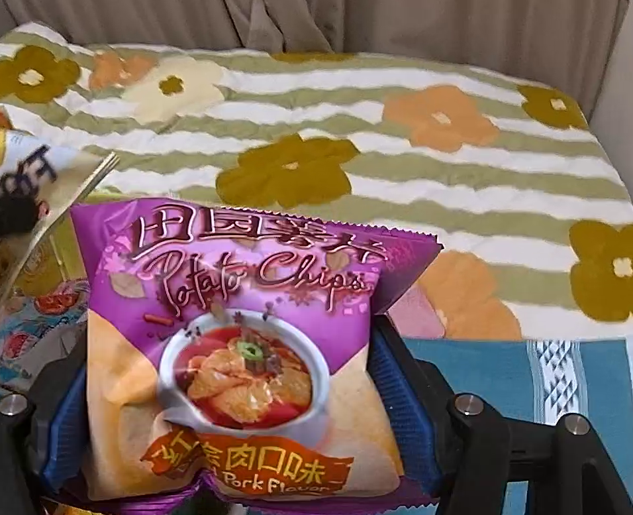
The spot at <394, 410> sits 93 mm from the camera.
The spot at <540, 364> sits 368 mm from the camera.
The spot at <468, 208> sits 750 mm from the camera.
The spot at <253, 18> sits 1086 mm from the camera.
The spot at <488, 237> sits 704 mm from the camera.
